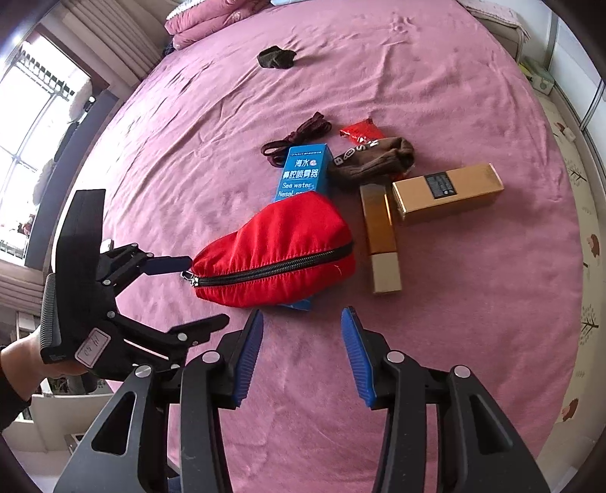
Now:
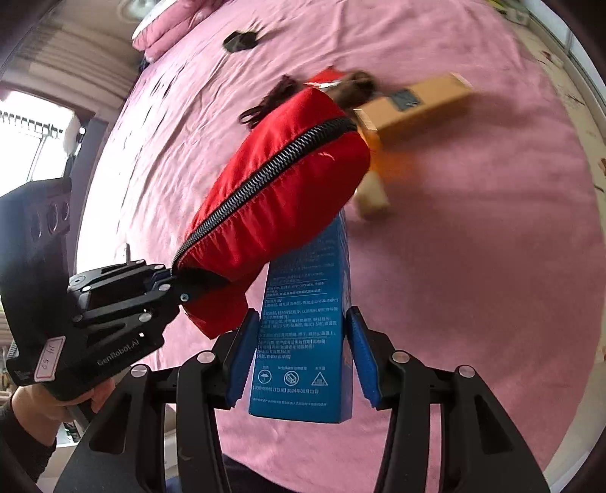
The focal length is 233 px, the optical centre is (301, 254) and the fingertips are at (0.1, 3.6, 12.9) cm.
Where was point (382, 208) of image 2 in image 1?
[392, 291]
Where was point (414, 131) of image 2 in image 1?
[439, 215]
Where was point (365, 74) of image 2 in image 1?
[406, 143]
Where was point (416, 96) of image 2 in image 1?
[451, 183]
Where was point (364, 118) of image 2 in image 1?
[396, 195]
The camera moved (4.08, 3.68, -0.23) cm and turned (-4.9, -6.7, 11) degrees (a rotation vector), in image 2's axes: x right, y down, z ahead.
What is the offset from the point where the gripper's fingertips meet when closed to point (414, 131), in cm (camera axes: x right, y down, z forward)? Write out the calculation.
Match in image 1: (439, 215)
Lens distortion: significant, but it mostly cancels in the depth
With the camera's turn undone = (439, 215) rotated by (4.9, 6.7, -11) degrees = (469, 159)
Shift in x = 469 - 414 = 55 px
Pixels from centre = 469 - 301 = 168 px
Depth = (focal length × move right - pixels from centre × move ahead) / shift = (233 × 4.08 - 168 × (-0.23)) / 55 = (950.64 - (-38.64)) / 55 = 989.28 / 55 = 18.0 cm
Right of the camera ≈ 10.7 cm
Down from the camera ≈ -11.7 cm
Offset = (right, down, depth) - fingertips = (10.7, -11.7, 18.0) - (0.1, 3.6, 12.9) = (10.6, -15.3, 5.1) cm
Between the fingers? no
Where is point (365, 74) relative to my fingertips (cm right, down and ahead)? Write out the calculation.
Match in image 1: (406, 143)
Lens distortion: significant, but it mostly cancels in the depth
With the camera's turn undone = (406, 143) rotated by (4.9, 6.7, -11) degrees = (419, 87)
Shift in x = 419 - 365 = 54 px
Pixels from centre = 419 - 301 = 118 px
Depth = (focal length × move right - pixels from centre × move ahead) / shift = (233 × 4.08 - 118 × (-0.23)) / 54 = (950.64 - (-27.14)) / 54 = 977.78 / 54 = 18.1 cm
Right of the camera ≈ 6.6 cm
Down from the camera ≈ -18.7 cm
Offset = (right, down, depth) - fingertips = (6.6, -18.7, 18.1) - (0.1, 3.6, 12.9) = (6.5, -22.3, 5.2) cm
Between the fingers? no
